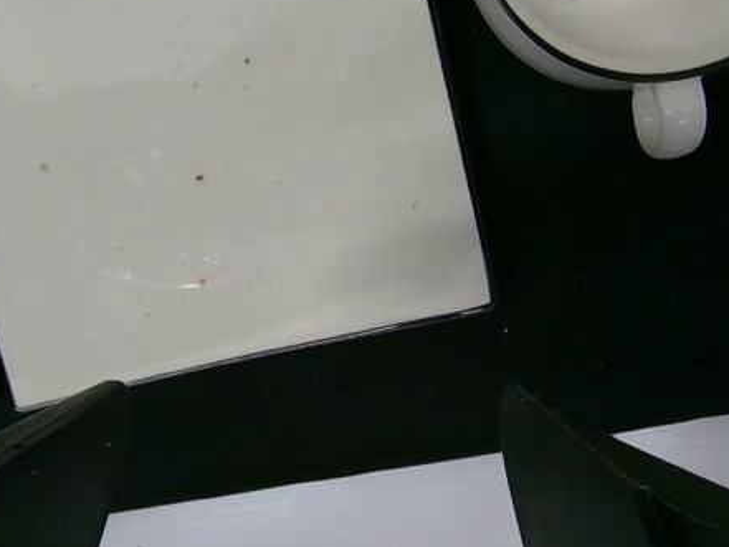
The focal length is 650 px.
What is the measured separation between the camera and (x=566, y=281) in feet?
0.81

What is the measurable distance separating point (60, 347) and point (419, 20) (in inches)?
7.73

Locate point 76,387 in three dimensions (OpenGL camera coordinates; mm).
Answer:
(-125, -49, -273)

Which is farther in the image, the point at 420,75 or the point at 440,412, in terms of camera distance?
the point at 440,412

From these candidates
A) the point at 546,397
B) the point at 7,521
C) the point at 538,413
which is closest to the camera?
the point at 7,521

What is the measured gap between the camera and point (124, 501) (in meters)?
0.30

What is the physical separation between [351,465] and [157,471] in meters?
0.09

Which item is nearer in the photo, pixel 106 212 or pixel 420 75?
pixel 420 75

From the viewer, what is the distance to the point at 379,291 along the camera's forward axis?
0.25 meters

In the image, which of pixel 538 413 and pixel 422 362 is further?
pixel 422 362

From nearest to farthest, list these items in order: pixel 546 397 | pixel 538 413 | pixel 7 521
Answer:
pixel 7 521 → pixel 538 413 → pixel 546 397

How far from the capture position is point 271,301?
10.23 inches

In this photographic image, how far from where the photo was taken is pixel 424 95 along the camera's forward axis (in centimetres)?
23.4

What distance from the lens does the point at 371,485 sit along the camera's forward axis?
0.948 feet

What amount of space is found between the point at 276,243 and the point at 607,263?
125 mm

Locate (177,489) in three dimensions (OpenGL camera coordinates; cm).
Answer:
(-8.7, -10.1, -29.2)

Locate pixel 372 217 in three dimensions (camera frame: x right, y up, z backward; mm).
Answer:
(3, 21, -246)

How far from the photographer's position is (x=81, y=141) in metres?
0.26

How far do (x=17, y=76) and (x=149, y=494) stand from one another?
0.19 m

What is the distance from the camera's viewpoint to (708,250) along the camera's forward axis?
23.7 cm

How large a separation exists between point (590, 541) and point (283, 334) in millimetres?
182

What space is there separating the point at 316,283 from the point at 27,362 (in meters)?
0.13

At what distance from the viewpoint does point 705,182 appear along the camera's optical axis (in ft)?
0.76
